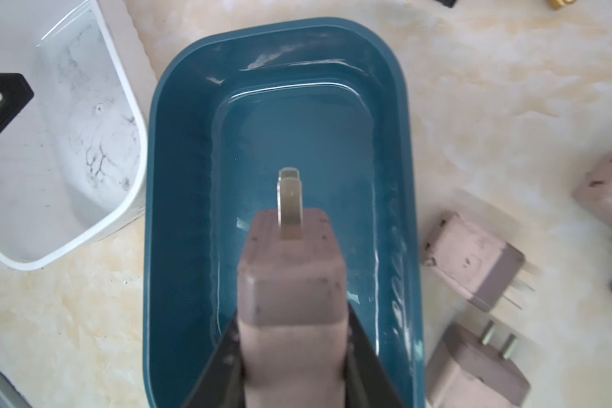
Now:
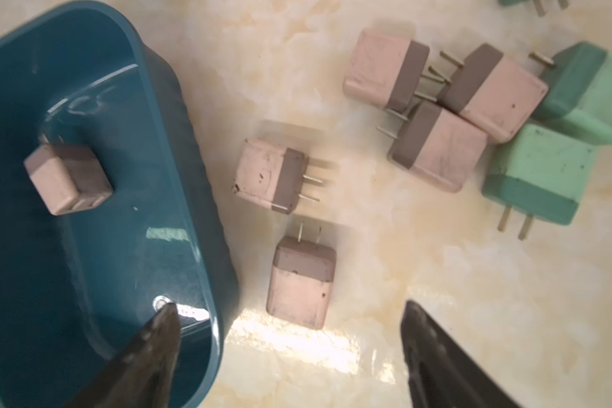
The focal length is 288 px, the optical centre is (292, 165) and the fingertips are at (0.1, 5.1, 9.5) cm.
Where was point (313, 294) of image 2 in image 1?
out of view
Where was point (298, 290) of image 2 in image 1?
[478, 400]
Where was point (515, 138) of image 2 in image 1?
out of view
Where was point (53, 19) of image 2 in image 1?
[307, 28]
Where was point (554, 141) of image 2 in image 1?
out of view
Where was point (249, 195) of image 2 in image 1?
[447, 275]
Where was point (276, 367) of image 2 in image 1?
out of view
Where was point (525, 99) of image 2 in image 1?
out of view
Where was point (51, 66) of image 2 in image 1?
[271, 64]
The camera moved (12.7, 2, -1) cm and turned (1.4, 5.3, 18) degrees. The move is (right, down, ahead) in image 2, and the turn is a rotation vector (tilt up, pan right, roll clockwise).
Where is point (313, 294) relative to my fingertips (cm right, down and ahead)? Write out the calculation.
In image 1: out of view, so can't triangulate
Estimated depth ≈ 18.8 cm
Right of the camera ≈ 1.3 cm
Down from the camera ≈ 7.9 cm
From the fingertips = (right, down, depth) − fingertips = (1.3, 7.9, 18.8) − (0.1, 5.1, 9.5) = (1.2, 2.8, 9.3) cm
Between the fingers? no
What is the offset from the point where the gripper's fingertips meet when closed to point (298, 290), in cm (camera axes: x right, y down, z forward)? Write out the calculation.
In image 1: (478, 400)
Lens distortion: small
Corrected for the turn = (478, 400) rotated by (-1.4, -5.3, -18) degrees = (505, 334)
Disparity in x = 505 − 298 = 207 px
Pixels from centre = 505 − 292 = 213 px
Depth = (focal length × move right − pixels from centre × move ahead) / disparity = (288 × 12.7 − 213 × (-1)) / 207 = (3657.6 − (-213)) / 207 = 3870.6 / 207 = 18.7 cm
Right of the camera ≈ 0.4 cm
Down from the camera ≈ 7.6 cm
From the fingertips = (right, down, depth) − fingertips = (0.4, 7.6, 18.7) − (0.1, 5.1, 9.5) = (0.3, 2.5, 9.2) cm
Between the fingers? no
